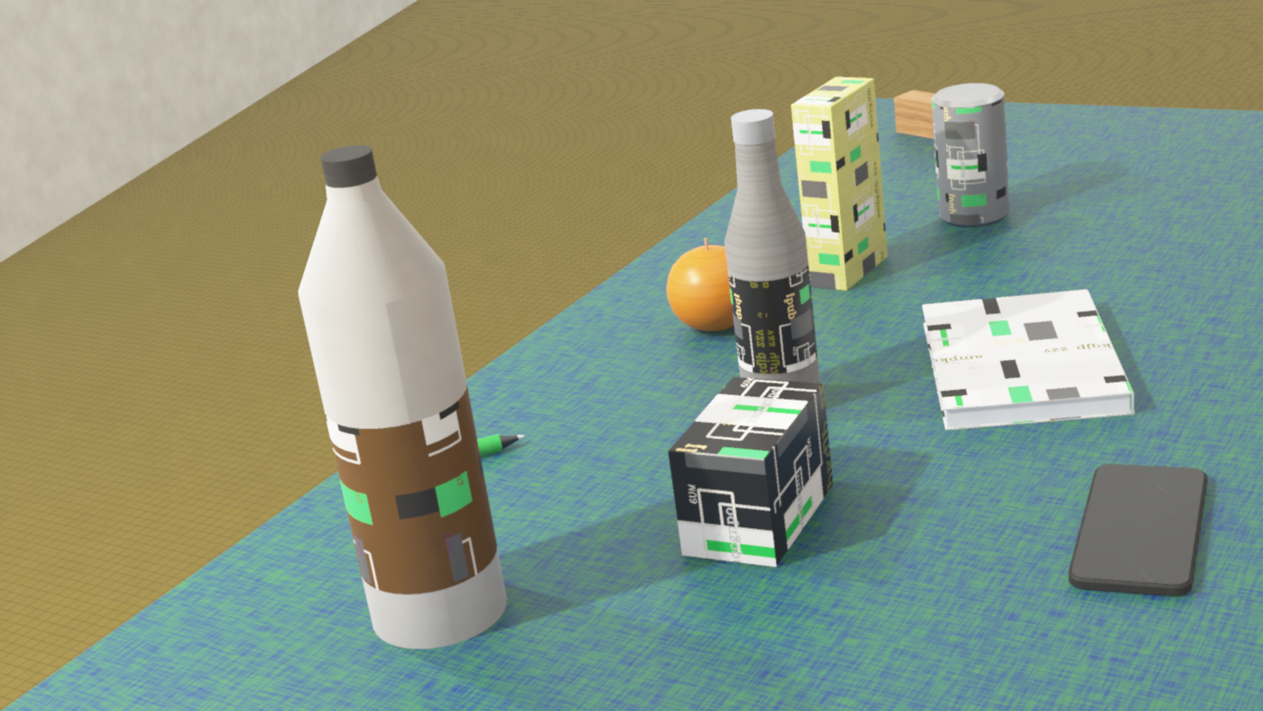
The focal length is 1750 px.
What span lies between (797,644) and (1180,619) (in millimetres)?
223

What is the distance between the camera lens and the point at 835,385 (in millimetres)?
1364

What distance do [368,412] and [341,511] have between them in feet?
0.884

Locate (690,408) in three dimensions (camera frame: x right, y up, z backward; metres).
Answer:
(0.046, -0.041, -1.361)

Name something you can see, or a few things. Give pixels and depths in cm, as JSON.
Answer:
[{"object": "bottle", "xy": [768, 263], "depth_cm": 126.7}]

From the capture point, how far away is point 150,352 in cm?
343.4

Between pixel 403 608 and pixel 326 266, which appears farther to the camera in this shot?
pixel 403 608

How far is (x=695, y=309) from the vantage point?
4.787ft

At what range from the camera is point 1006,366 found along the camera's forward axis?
1.315m

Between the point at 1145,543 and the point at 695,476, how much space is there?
0.283m

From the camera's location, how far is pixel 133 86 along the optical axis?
4.593 m

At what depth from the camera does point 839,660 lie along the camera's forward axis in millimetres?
1024

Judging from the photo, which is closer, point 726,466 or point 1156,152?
point 726,466

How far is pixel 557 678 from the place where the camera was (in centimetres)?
104.5

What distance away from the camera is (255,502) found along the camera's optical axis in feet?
9.115

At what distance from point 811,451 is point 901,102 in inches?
32.79

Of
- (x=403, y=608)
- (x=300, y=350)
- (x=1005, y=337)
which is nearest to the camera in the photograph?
(x=403, y=608)

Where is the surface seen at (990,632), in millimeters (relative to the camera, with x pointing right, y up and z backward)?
(211, -163, -1030)
